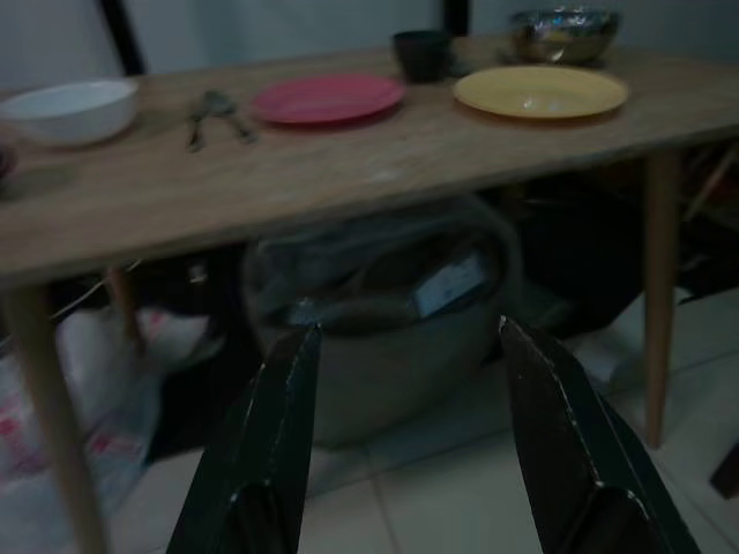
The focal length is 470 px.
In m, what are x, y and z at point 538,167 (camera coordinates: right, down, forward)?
(0.160, -0.104, 0.460)

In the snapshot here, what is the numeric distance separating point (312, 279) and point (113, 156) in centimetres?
37.1

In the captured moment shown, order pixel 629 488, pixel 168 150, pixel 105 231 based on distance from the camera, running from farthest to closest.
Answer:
pixel 168 150 → pixel 105 231 → pixel 629 488

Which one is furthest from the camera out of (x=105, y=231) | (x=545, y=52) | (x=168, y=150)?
(x=545, y=52)

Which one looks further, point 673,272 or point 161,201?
point 673,272

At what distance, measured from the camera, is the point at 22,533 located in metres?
0.839

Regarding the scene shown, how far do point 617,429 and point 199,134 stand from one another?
593 mm

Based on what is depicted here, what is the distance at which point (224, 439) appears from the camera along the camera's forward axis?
0.234 feet

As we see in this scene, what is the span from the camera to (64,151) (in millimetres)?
558

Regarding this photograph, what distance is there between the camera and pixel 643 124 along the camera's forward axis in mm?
539

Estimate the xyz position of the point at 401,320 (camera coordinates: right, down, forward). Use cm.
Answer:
(4.3, 7.1, 74.9)

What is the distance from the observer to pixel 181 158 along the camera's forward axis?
20.39 inches

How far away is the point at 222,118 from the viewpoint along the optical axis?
2.022ft

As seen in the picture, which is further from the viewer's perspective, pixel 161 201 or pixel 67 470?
pixel 67 470

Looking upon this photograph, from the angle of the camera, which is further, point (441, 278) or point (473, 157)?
point (441, 278)

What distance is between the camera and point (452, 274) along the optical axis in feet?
2.482

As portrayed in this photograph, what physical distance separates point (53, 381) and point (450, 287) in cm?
54.1

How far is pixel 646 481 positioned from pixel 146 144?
1.991 feet

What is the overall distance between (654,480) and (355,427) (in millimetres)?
869

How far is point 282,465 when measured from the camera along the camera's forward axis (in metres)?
0.069

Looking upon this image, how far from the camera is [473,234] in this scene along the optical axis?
842 mm

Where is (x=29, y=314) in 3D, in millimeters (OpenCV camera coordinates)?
(-353, 41, 483)

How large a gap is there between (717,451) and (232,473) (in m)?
1.156
